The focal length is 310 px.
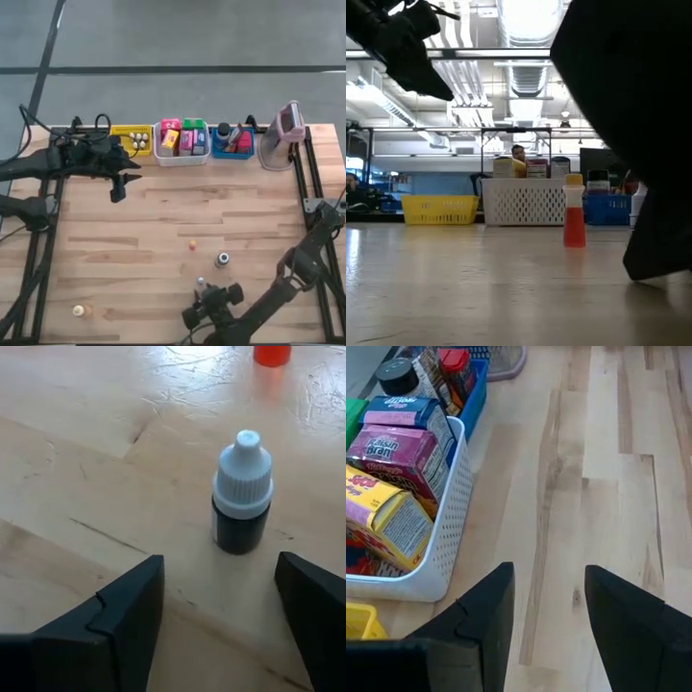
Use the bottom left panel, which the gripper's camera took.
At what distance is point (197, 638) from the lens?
0.089 meters

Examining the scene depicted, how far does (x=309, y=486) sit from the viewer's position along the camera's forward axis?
0.108 metres

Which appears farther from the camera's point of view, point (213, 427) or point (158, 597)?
point (213, 427)

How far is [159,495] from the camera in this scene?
0.113 m

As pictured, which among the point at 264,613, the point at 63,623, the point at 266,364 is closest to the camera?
the point at 63,623

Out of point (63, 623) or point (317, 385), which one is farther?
point (317, 385)

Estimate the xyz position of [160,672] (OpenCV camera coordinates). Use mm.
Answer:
(-3, 42, 87)

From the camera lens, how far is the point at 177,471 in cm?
11.7

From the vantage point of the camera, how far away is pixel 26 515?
0.115m

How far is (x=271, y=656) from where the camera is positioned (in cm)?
8.5

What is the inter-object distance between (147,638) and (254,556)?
4.1 cm

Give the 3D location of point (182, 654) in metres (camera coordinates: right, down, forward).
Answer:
(0.003, 0.038, 0.088)

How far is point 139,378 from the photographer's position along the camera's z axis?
143 millimetres

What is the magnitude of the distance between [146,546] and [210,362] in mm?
94

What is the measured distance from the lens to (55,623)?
0.064 metres

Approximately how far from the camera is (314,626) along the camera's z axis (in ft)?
0.257

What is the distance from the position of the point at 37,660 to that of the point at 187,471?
0.088 meters

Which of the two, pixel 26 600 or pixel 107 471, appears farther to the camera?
pixel 107 471

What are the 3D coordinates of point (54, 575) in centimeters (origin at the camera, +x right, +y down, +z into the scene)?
(-3.7, 1.8, 10.3)

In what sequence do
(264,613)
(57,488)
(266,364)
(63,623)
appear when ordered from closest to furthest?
(63,623) < (264,613) < (57,488) < (266,364)

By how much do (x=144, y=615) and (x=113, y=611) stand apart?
0.046 feet

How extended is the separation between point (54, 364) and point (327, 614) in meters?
0.157

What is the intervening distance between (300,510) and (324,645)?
46mm
